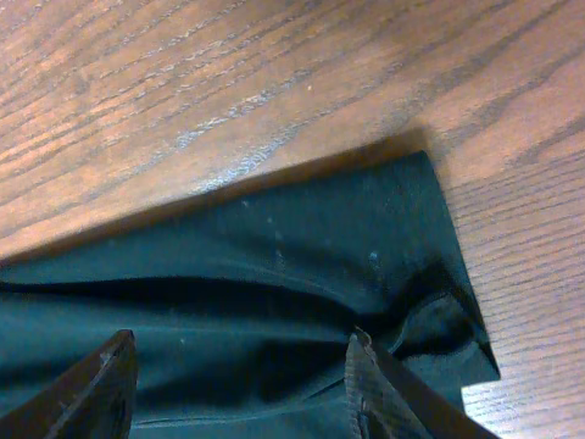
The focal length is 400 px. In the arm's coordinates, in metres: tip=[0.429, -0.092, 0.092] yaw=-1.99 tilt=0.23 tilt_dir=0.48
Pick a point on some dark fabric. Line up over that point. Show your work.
Dark fabric: at (241, 285)
Going straight down, the gripper lands at: (280, 234)
Gap right in the image ≈ -0.019 m
Gap up in the image ≈ -0.029 m
Image right, in the arm's axes = (cos(yaw), sin(yaw)) = (cos(-1.99), sin(-1.99)) = (-0.407, -0.913)
Image up, in the arm's axes = (-sin(yaw), cos(yaw)) = (0.913, -0.407)
Move = gap right × image right + gap up × image up = -0.019 × (-0.407, -0.913) + (-0.029) × (0.913, -0.407) = (-0.019, 0.029) m
New position = tip + move = (0.429, -0.092) + (-0.019, 0.029) = (0.410, -0.063) m
Length of the move = √((-0.019)² + 0.029²) = 0.035 m
Lined up before moving (within 0.02 m)? 0.035 ≥ 0.02, so no
